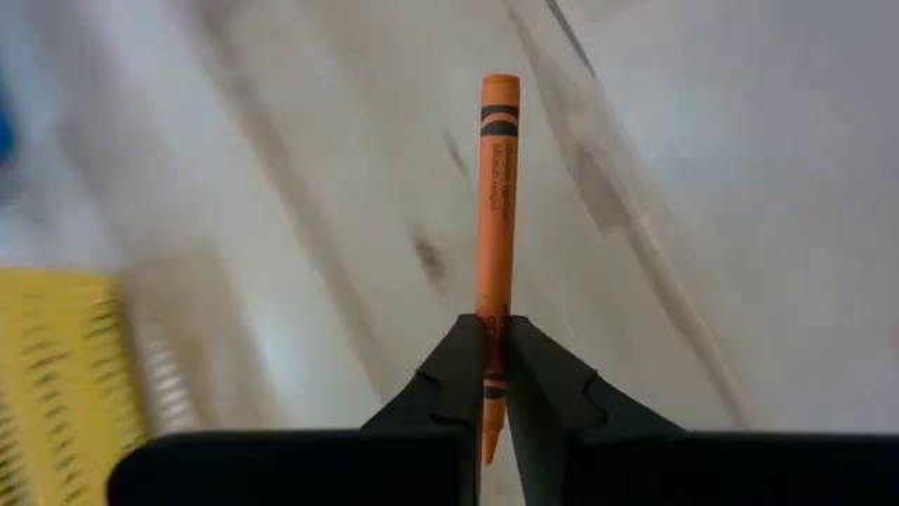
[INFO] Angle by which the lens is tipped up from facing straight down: 18 deg
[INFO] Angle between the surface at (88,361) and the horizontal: 79 deg
